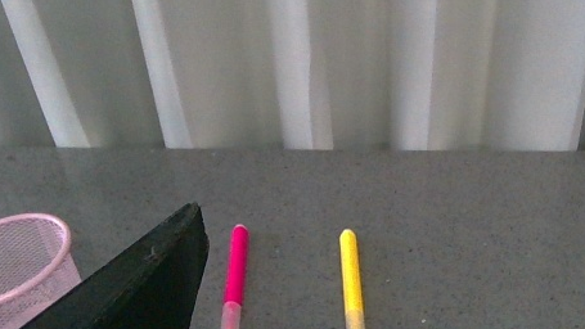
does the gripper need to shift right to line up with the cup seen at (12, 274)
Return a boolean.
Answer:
False
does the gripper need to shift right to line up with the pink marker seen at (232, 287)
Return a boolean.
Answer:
False
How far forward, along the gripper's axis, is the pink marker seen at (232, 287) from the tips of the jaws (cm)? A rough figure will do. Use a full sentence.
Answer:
The approach depth from the fingertips to the pink marker seen at (232, 287) is about 23 cm.
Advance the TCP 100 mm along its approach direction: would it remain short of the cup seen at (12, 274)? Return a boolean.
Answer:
True
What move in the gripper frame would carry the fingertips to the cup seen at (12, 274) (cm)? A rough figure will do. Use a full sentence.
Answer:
Measured from the fingertips in the gripper frame, the cup seen at (12, 274) lies 28 cm to the left, 24 cm down and 20 cm forward.
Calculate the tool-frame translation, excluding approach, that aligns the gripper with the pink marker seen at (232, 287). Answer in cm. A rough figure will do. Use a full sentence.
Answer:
The in-plane displacement from the gripper axis to the pink marker seen at (232, 287) amounts to 12 cm to the left and 29 cm down.
